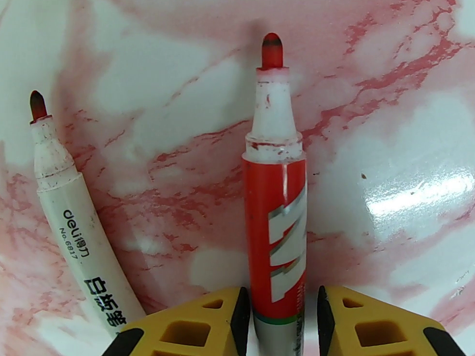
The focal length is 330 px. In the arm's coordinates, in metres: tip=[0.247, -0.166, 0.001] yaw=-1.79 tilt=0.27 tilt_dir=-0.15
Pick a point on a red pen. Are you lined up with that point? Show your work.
Red pen: pixel (276, 202)
Where the gripper would land: (263, 287)
Gap right in the picture: about 0.004 m
Gap up in the picture: about 0.035 m
Picture right, in the arm's axes = (cos(yaw), sin(yaw)) = (cos(-1.79), sin(-1.79)) = (-0.217, -0.976)
Picture up, in the arm's axes = (-sin(yaw), cos(yaw)) = (0.976, -0.217)
Move = gap right * picture right + gap up * picture up = 0.004 * (-0.217, -0.976) + 0.035 * (0.976, -0.217) = (0.033, -0.011) m
Goal = tip + move = (0.247, -0.166) + (0.033, -0.011) = (0.280, -0.177) m
Distance to move = sqrt(0.033^2 + (-0.011)^2) = 0.035 m
Lined up (within 0.02 m)? 0.035 >= 0.02, so no
